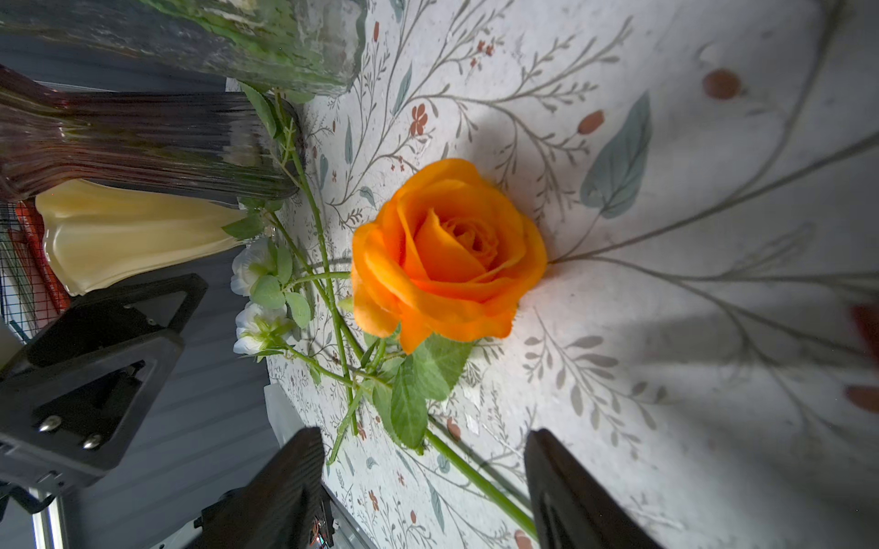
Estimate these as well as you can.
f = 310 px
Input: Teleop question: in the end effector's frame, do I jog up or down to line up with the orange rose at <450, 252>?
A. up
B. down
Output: A
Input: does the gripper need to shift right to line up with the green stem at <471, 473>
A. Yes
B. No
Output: A
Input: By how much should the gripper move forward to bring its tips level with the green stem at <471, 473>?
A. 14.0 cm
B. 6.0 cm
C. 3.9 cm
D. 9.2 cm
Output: C
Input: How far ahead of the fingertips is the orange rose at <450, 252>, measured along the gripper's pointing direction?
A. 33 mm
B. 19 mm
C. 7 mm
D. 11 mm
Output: A
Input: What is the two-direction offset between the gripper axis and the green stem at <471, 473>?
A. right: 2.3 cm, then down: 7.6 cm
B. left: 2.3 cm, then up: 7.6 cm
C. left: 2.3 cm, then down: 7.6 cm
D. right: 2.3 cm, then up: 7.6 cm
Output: A
